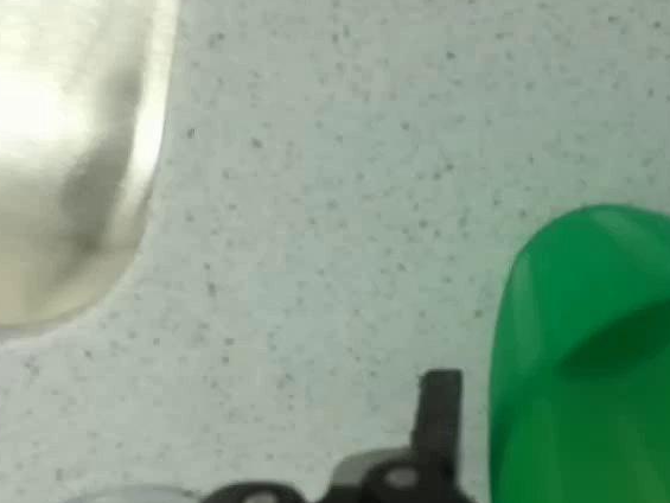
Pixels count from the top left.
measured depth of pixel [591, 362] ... 23 centimeters
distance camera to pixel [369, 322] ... 23 centimeters
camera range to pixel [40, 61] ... 21 centimeters
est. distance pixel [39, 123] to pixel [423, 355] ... 11 centimeters
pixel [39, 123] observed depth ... 22 centimeters
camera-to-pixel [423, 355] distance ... 23 centimeters
